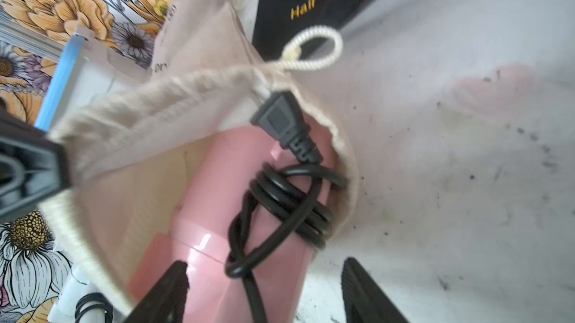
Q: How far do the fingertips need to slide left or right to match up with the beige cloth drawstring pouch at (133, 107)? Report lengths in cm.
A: Left by 5.2 cm
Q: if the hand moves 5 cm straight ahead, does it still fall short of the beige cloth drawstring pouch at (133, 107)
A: No
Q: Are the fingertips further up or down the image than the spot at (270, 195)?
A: Down
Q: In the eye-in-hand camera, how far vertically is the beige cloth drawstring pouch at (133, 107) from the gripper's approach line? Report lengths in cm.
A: Up by 5.4 cm
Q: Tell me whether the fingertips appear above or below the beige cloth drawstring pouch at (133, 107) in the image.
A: Below
